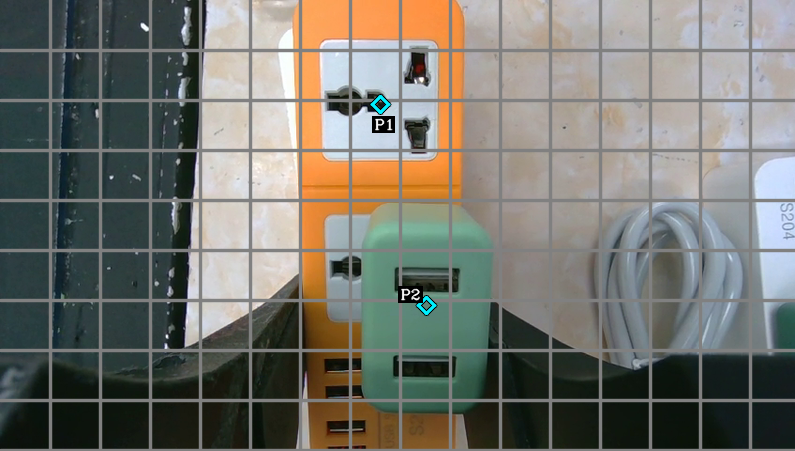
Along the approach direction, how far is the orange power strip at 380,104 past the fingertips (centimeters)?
approximately 2.1 cm
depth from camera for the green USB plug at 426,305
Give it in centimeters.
approximately 8.6 cm
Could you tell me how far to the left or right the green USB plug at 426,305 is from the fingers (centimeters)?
right 1.0 cm
